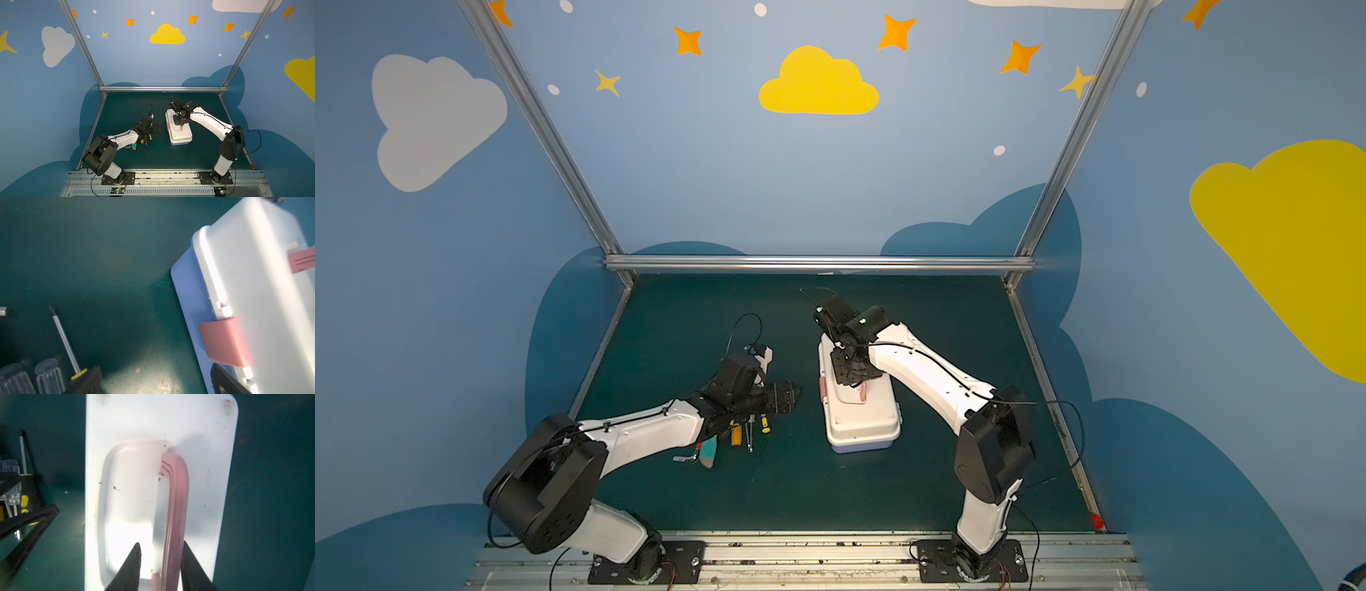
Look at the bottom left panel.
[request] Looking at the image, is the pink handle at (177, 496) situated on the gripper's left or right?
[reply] Right
